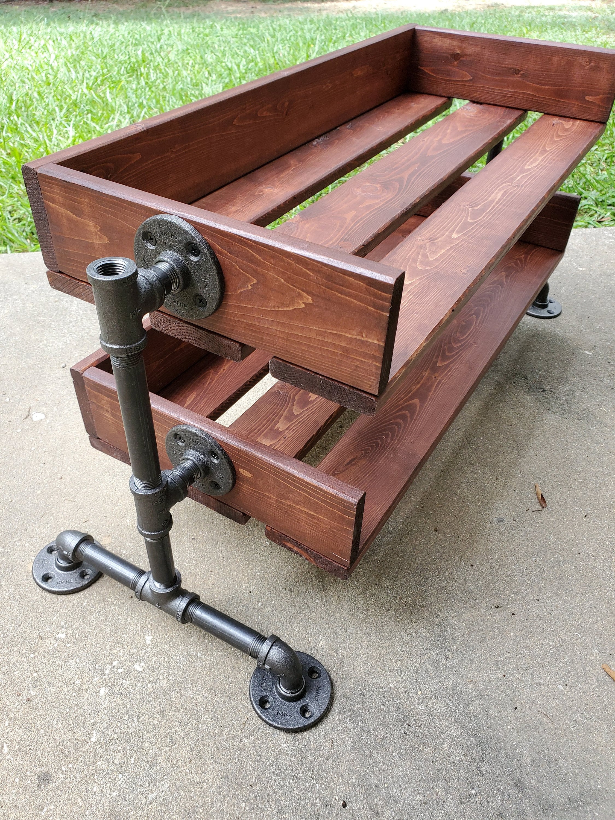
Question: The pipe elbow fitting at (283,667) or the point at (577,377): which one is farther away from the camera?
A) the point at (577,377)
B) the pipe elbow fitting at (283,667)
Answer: A

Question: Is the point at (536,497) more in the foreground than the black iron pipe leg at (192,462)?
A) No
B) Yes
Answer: A

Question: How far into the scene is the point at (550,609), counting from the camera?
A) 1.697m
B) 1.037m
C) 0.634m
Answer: B

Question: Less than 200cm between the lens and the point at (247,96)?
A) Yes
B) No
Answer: A

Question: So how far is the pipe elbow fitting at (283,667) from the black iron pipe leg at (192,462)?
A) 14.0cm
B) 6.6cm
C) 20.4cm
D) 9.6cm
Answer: C

